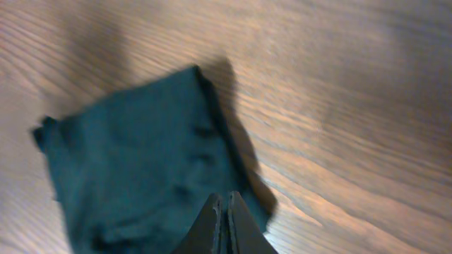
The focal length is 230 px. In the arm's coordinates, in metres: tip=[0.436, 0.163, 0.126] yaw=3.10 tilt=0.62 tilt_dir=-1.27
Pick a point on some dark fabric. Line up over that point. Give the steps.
Dark fabric: pixel (142, 154)
Spot straight below the gripper: (255, 182)
Gap right in the image ≈ -0.120 m
Gap up in the image ≈ 0.026 m
Image right, in the arm's axes = (cos(yaw), sin(yaw)) = (cos(3.10), sin(3.10)) = (-0.999, 0.042)
Image up, in the arm's axes = (-sin(yaw), cos(yaw)) = (-0.042, -0.999)
Move = gap right × image right + gap up × image up = -0.120 × (-0.999, 0.042) + 0.026 × (-0.042, -0.999) = (0.119, -0.031) m
Target = tip + move = (0.436, 0.163) + (0.119, -0.031) = (0.555, 0.132) m
Distance to move = √(0.119² + (-0.031)²) = 0.123 m
Lined up already (within 0.02 m)? 0.123 ≥ 0.02, so no
